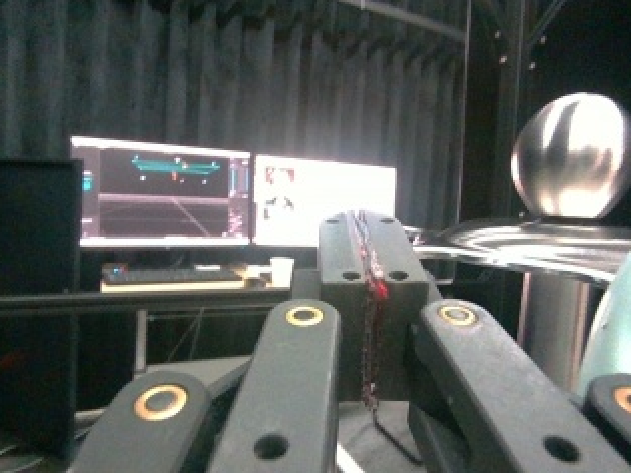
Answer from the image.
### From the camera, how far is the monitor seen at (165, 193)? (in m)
1.498 meters

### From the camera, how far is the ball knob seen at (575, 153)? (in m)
0.115 meters

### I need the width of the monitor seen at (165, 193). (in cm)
34.4 centimeters

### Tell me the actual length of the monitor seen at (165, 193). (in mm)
553 millimeters

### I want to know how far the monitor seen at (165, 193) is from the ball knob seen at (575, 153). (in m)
1.506 meters

